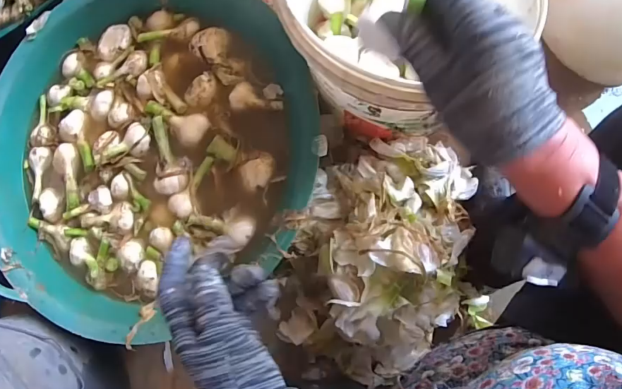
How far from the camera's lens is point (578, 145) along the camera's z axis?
0.240 metres

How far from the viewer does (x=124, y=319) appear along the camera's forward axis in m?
0.556

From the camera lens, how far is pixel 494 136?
236 millimetres

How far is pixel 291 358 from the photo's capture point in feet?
2.206

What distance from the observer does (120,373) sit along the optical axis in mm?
653

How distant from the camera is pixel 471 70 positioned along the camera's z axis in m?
0.225

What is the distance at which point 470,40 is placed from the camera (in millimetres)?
222

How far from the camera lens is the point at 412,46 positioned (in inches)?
9.83

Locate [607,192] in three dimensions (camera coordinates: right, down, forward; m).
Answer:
(0.187, -0.005, 0.229)

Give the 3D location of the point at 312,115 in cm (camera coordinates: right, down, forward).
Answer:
(0.1, -9.9, 53.6)

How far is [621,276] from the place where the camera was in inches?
9.41

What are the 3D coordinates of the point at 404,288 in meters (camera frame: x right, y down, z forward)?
(0.117, 0.117, 0.526)
